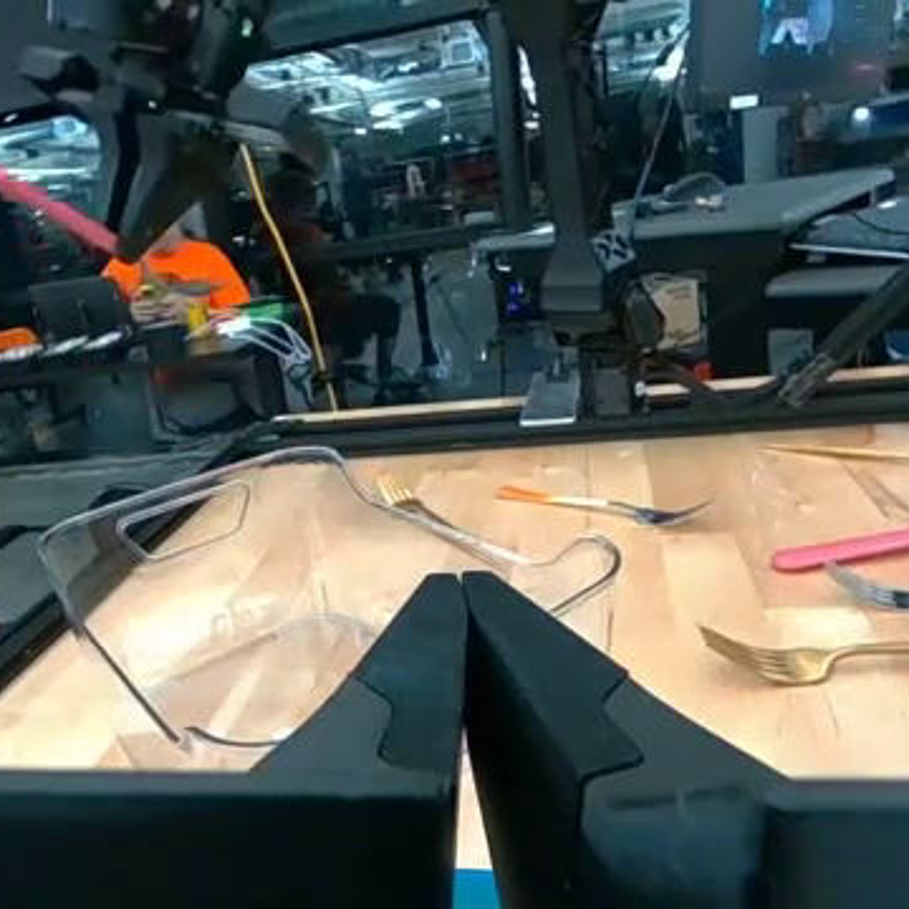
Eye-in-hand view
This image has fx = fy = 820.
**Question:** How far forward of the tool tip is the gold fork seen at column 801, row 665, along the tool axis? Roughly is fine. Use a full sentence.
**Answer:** The forward offset of the gold fork seen at column 801, row 665 from the gripper's fingertips along the tool axis is 23 cm.

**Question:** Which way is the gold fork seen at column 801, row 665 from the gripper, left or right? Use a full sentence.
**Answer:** Aligning the TCP with the gold fork seen at column 801, row 665 requires a shift to the right.

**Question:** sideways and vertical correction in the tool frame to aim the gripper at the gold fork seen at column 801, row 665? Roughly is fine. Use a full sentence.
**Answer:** The in-plane displacement from the gripper axis to the gold fork seen at column 801, row 665 amounts to 19 cm right and 17 cm down.

